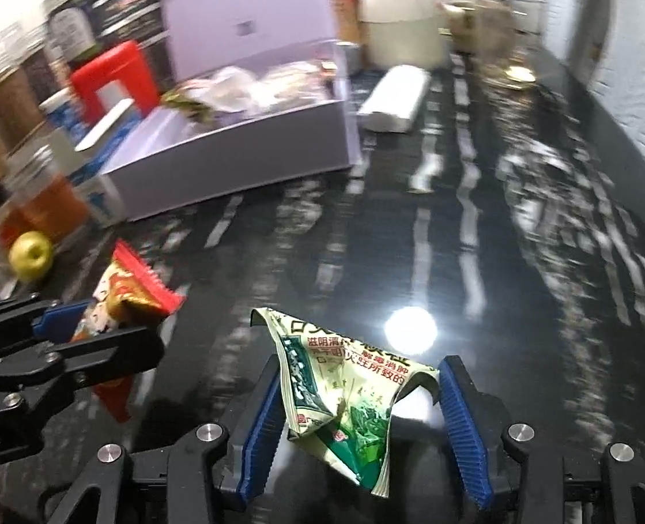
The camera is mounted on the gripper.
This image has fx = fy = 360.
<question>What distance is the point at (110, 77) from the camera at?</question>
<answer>31.7 cm.</answer>
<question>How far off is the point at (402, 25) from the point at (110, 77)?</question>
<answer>34.0 cm.</answer>
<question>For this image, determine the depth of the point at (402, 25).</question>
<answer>33.2 cm.</answer>
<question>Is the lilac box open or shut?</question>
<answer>The lilac box is open.</answer>
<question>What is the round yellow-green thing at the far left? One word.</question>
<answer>Fruit</answer>
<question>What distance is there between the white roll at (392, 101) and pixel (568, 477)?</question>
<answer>31.9 cm.</answer>
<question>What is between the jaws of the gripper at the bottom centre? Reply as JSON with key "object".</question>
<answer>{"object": "green and cream packet"}</answer>
